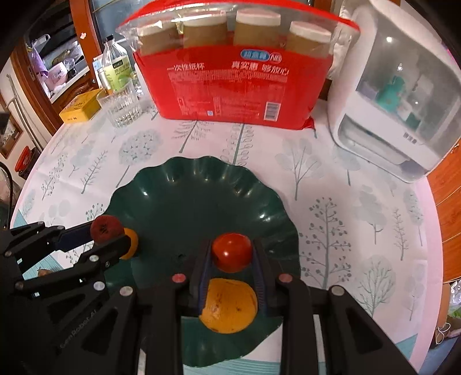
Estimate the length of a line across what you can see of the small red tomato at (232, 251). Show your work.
Actual span ≈ 2.6 cm
Endpoints: (232, 232), (232, 272)
Span in pixels = 272 - 232 = 40 px
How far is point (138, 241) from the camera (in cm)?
18.6
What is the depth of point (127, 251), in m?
0.131
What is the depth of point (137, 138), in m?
0.278
